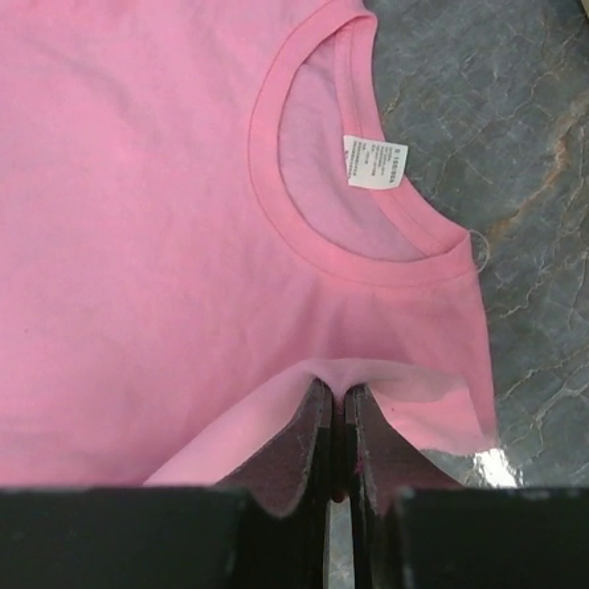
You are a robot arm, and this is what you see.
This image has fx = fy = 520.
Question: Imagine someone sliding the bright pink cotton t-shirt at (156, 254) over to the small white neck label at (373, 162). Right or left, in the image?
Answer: Right.

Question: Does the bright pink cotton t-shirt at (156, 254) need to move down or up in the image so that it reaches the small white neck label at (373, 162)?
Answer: Up.

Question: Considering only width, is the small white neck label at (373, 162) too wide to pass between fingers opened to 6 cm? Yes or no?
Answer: No.

